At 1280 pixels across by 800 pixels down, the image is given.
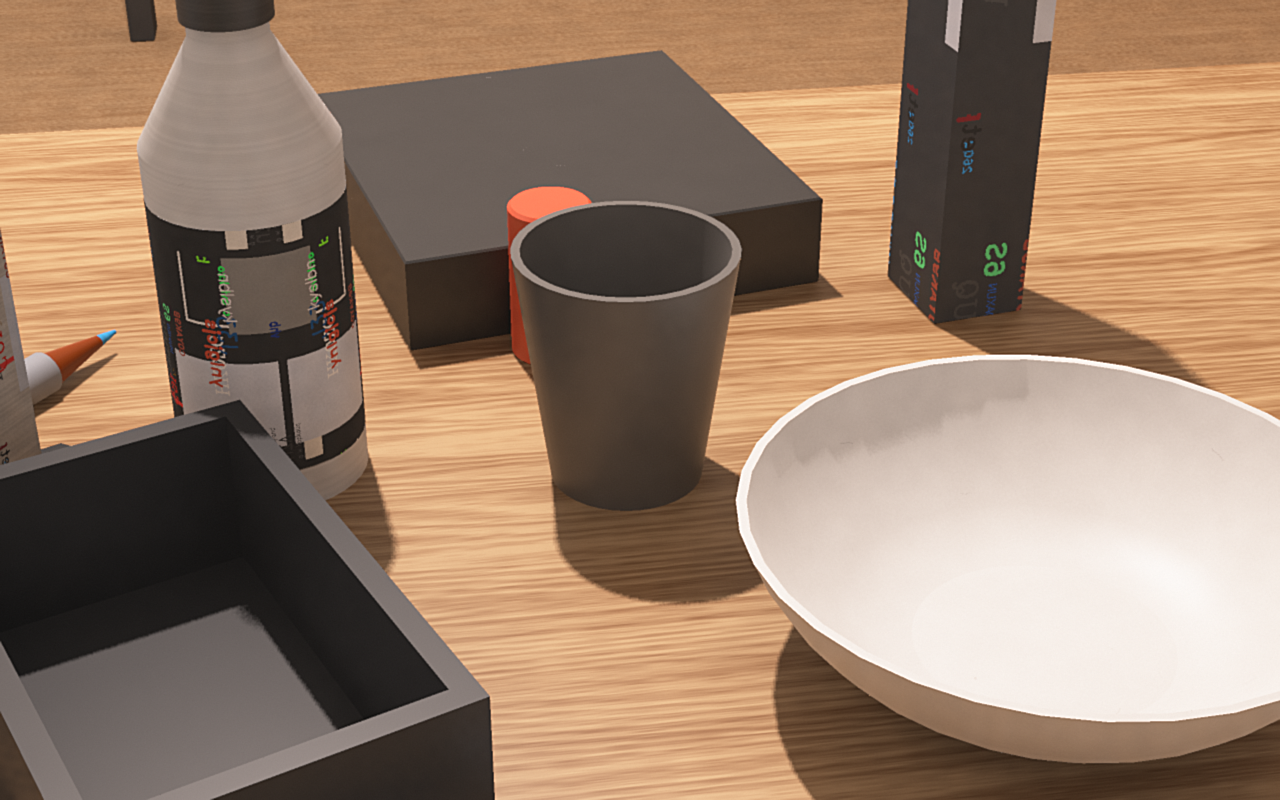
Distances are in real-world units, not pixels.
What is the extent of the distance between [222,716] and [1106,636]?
0.267m

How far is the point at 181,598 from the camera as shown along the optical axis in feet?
1.998

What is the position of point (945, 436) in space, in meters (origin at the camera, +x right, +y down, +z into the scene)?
(0.102, 0.012, 0.643)

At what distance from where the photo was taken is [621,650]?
23.28 inches

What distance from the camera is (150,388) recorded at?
0.730m

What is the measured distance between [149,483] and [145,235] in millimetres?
274

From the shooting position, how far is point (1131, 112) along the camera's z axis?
971 mm

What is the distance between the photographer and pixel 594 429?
0.638 metres

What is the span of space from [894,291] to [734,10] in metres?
3.112

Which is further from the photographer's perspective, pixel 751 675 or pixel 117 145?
pixel 117 145

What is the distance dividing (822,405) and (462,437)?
0.480 feet

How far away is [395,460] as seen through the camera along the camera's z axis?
27.00 inches

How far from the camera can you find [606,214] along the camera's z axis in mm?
668

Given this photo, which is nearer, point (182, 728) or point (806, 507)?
point (182, 728)

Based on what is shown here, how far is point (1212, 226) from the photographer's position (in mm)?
855

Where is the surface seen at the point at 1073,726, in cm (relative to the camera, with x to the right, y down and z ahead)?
(11.0, 8.3, 48.8)

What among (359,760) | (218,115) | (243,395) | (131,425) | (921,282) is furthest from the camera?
(921,282)
